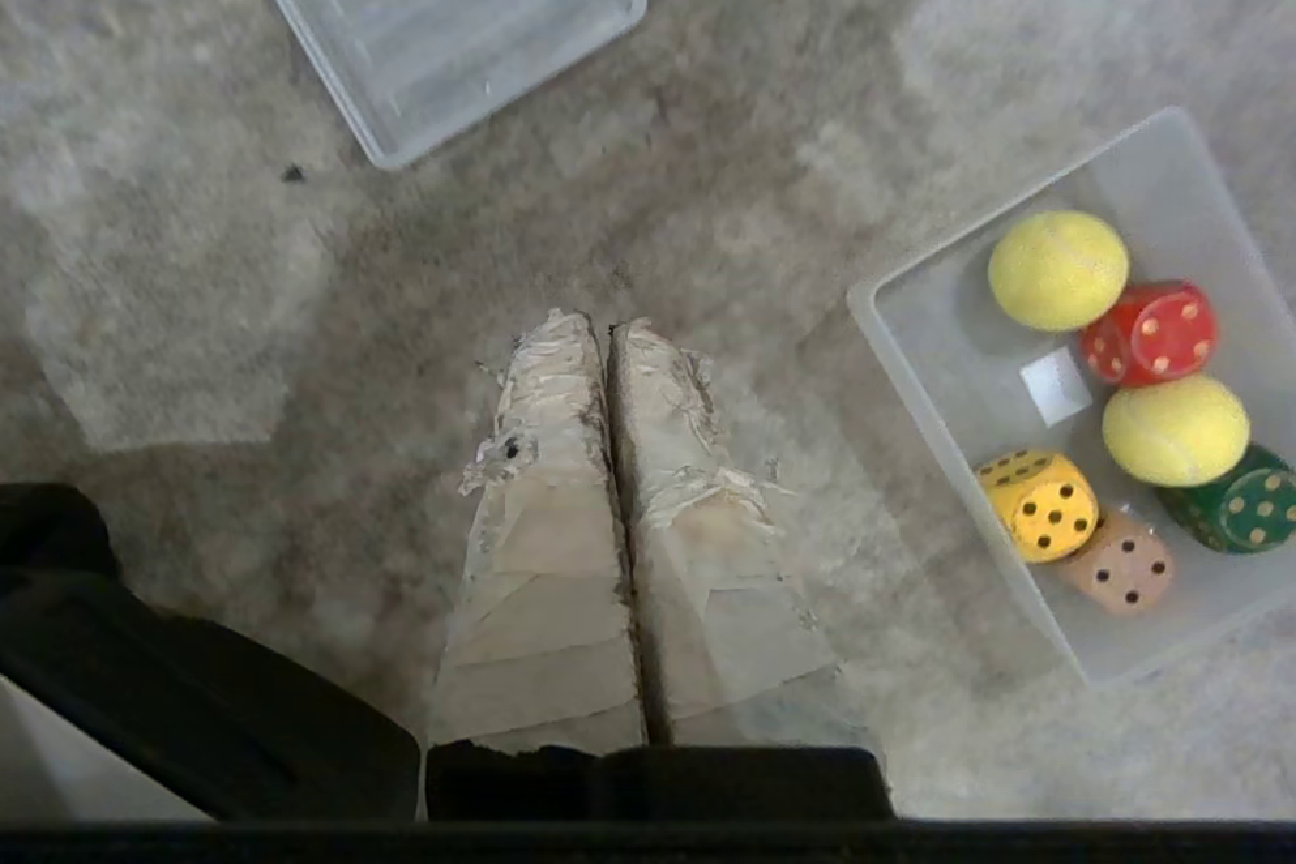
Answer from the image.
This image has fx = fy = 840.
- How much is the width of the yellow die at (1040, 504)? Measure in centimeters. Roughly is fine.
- Somewhere near 5 cm.
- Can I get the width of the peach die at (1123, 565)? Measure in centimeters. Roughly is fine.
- I'd estimate 5 cm.
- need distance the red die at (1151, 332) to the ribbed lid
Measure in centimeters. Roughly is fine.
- The distance is about 42 cm.
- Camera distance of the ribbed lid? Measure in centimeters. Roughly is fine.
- The camera is 47 cm from the ribbed lid.
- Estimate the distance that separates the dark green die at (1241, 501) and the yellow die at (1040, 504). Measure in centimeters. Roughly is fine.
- Somewhere around 11 cm.
